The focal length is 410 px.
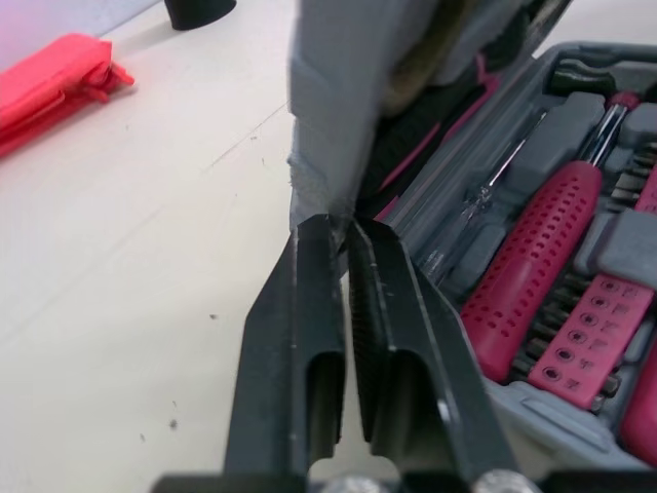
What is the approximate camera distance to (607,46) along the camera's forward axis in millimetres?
187

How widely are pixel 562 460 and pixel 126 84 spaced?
0.454 metres

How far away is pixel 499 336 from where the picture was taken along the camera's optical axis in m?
0.123

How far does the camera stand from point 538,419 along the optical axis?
0.103m

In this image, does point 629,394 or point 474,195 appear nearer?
point 629,394

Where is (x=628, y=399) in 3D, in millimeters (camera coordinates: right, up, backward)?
(81, -41, -108)

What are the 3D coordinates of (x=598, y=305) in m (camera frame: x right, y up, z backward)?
(0.083, -0.018, -0.123)

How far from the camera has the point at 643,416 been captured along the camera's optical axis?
0.330 feet

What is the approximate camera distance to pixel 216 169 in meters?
0.271

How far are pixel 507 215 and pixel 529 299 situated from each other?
0.158ft

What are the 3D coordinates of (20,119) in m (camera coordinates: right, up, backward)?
(-0.278, 0.114, -0.357)

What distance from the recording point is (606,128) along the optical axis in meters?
0.173

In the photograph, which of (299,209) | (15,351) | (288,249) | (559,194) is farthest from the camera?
(15,351)

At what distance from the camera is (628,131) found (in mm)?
167

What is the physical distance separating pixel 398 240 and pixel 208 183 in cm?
21.3

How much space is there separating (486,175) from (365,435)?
0.132 metres

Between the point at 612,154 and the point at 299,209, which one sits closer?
the point at 299,209

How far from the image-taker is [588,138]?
0.567 ft

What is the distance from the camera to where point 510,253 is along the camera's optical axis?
14.2cm

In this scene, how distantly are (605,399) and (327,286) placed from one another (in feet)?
0.309

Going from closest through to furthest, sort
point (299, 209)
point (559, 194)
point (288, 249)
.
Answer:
point (288, 249) < point (299, 209) < point (559, 194)

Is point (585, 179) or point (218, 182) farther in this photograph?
point (218, 182)

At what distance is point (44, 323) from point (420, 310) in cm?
23.9
